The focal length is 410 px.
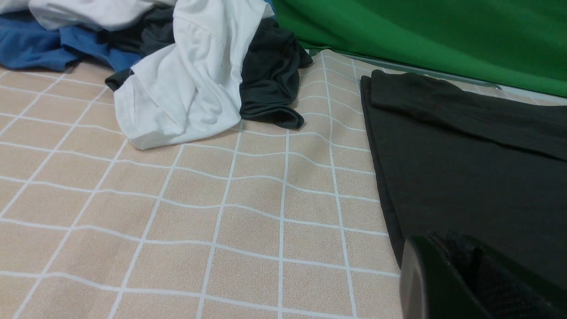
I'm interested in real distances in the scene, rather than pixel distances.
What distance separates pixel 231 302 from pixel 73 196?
13.9 cm

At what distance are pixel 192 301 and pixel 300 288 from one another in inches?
2.69

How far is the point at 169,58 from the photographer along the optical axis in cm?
41.3

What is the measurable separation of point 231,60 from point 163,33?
7.9 cm

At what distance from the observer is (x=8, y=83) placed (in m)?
0.39

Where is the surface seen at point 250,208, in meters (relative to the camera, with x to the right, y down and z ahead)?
(-0.026, 0.038, 0.311)

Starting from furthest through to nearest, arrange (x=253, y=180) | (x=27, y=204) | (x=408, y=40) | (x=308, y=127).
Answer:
1. (x=408, y=40)
2. (x=308, y=127)
3. (x=253, y=180)
4. (x=27, y=204)

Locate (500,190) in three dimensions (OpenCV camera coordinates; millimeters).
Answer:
(207, 30, 391)

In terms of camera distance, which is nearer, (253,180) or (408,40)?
(253,180)

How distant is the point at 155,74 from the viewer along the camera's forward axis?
1.313ft

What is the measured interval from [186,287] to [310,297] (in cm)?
7.7

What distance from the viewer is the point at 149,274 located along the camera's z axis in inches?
9.81

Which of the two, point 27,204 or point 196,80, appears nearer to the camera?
point 27,204

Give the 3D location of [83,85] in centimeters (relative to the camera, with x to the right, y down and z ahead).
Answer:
(-20.0, -7.4, 41.2)

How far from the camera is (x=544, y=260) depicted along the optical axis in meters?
0.32

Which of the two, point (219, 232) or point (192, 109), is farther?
point (192, 109)

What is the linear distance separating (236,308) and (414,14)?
50.4 cm

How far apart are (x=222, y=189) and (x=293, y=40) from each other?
26.2 centimetres

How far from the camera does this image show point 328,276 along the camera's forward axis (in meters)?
0.27

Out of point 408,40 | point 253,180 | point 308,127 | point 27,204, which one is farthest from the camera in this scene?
point 408,40

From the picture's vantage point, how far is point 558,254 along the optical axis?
12.75 inches

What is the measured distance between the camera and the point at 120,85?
1.349 feet

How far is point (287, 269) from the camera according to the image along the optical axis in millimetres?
272
